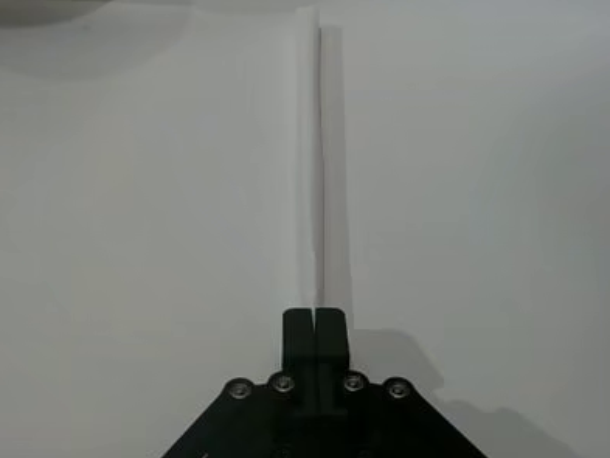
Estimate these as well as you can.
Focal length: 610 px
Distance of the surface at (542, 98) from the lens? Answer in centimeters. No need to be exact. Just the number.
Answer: 25
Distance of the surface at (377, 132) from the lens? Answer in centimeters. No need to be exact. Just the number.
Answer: 23
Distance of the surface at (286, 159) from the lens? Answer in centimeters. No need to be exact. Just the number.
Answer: 22
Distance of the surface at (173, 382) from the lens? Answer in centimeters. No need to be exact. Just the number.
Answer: 17
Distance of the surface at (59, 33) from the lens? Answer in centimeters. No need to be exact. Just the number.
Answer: 23
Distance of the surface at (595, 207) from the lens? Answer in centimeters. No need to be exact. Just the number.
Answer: 22
